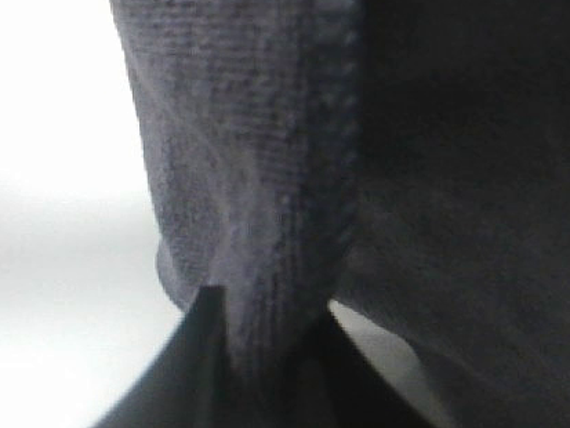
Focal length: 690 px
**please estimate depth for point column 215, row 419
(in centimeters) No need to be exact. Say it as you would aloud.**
eight centimetres

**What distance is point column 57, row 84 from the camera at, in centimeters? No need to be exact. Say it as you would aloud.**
thirty-two centimetres

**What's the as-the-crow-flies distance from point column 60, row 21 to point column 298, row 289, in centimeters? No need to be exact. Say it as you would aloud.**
thirty-one centimetres

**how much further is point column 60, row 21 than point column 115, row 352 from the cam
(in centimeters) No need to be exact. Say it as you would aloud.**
fifteen centimetres

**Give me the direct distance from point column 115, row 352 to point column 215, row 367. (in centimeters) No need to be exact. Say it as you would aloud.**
thirteen centimetres

